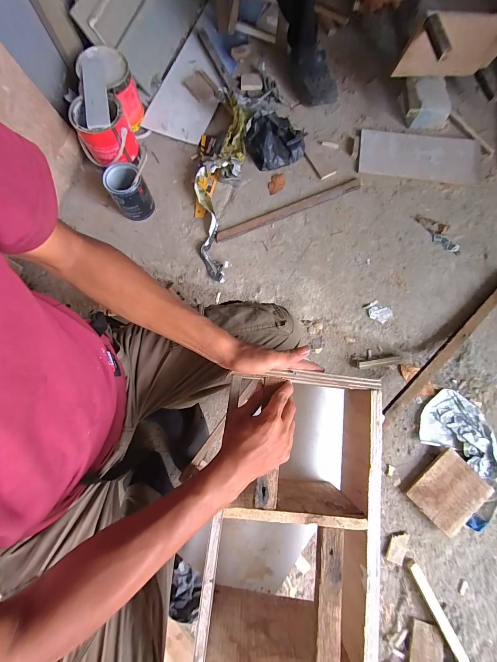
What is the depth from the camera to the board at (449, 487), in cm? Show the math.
Edge pixels: (471, 468), (426, 517)
True size parallel to the image plane ≈ 18.1 cm
Size in pixels = √((471 - 426)² + (517 - 468)²) = 67 px
Focal length ≈ 270 px
Depth = focal length · true size / size in pixels = 270 · 18.1 / 67 = 72.9 cm
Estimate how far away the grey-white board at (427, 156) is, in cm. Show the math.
Edge pixels: (358, 153), (481, 164)
True size parallel to the image plane ≈ 42.3 cm
Size in pixels = √((481 - 358)² + (164 - 153)²) = 123 px
Depth = focal length · true size / size in pixels = 270 · 42.3 / 123 = 92.9 cm
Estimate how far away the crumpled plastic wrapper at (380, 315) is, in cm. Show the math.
Edge pixels: (368, 315), (393, 315)
True size parallel to the image plane ≈ 7.6 cm
Size in pixels = 393 - 368 = 25 px
Depth = focal length · true size / size in pixels = 270 · 7.6 / 25 = 82.1 cm
